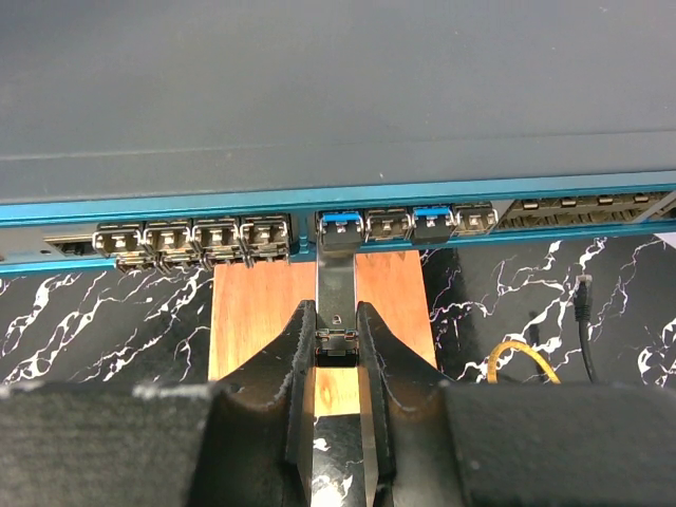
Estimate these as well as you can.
What is the distance between the camera and the spot at (x=656, y=433)? Answer: In camera coordinates, the spot at (x=656, y=433) has a depth of 32 millimetres.
i need the depth for the spot at (x=604, y=302) Answer: Measured from the camera, the spot at (x=604, y=302) is 432 millimetres away.
Camera-to-spot at (x=619, y=47) range? Answer: Relative to the camera, the spot at (x=619, y=47) sits at a depth of 157 millimetres.
Find which of the spot at (x=77, y=108) and the spot at (x=474, y=274) lies farther from the camera. Answer: Between the spot at (x=77, y=108) and the spot at (x=474, y=274), the greater distance from the camera belongs to the spot at (x=474, y=274).
Measure the spot at (x=656, y=433) to the spot at (x=604, y=302), straight line. Answer: Between the spot at (x=656, y=433) and the spot at (x=604, y=302), the distance is 475 millimetres.
depth of the spot at (x=38, y=39) Answer: Seen from the camera, the spot at (x=38, y=39) lies at a depth of 141 millimetres.
